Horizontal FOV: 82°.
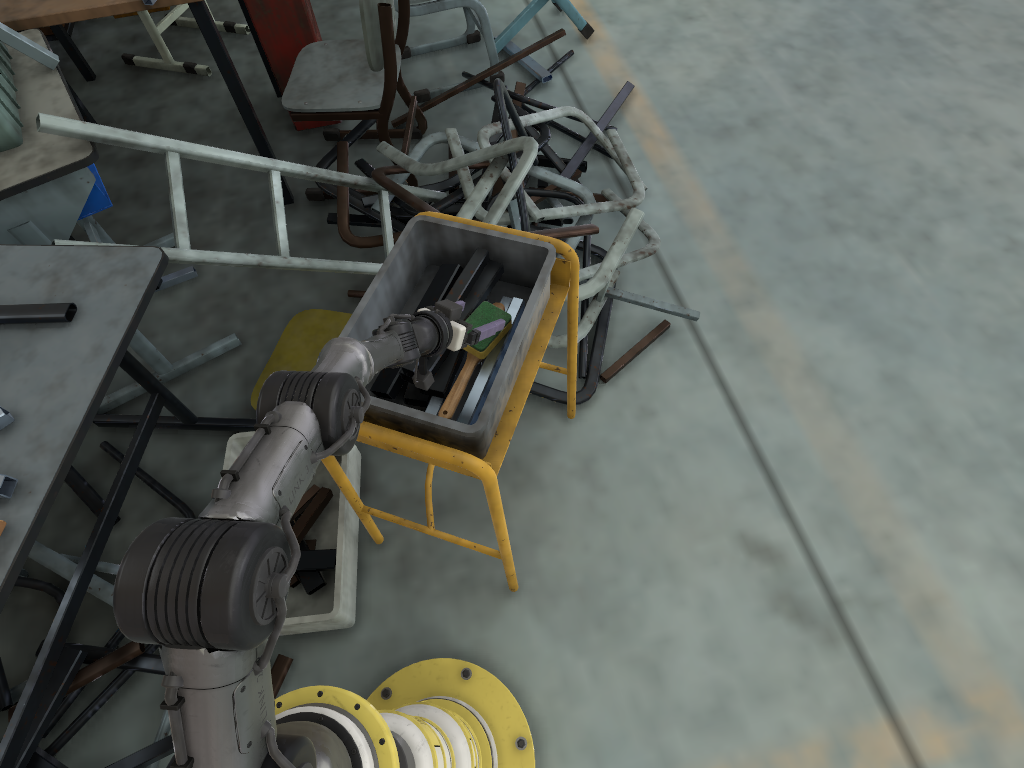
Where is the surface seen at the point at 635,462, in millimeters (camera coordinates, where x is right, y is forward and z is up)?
(347, 1662, -220)

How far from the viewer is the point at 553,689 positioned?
1.376 meters

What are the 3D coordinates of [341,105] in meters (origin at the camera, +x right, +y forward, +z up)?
(-0.558, 1.939, 0.912)

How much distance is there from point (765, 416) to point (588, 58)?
74.93 inches

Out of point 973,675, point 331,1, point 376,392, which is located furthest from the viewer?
point 331,1

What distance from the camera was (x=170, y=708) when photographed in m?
0.371

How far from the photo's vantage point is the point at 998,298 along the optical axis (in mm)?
1903

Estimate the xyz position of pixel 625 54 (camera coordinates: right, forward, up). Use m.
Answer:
(0.519, 2.710, 1.507)

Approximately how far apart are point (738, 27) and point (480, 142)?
1.743m

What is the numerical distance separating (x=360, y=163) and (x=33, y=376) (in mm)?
1345

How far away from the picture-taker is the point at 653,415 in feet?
5.699

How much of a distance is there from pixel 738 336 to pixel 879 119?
4.286 feet

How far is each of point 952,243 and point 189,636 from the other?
2473mm

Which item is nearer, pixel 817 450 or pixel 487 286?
pixel 487 286

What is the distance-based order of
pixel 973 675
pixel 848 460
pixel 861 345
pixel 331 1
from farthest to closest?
pixel 331 1 → pixel 861 345 → pixel 848 460 → pixel 973 675

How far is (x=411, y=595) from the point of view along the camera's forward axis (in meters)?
1.500

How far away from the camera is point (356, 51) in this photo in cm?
211.0

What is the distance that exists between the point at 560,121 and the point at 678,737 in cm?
221.6

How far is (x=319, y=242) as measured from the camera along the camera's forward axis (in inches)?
85.33

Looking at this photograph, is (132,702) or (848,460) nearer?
(132,702)

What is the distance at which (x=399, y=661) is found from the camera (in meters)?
1.422

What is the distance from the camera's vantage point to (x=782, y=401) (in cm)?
174.3

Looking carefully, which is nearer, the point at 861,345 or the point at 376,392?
the point at 376,392
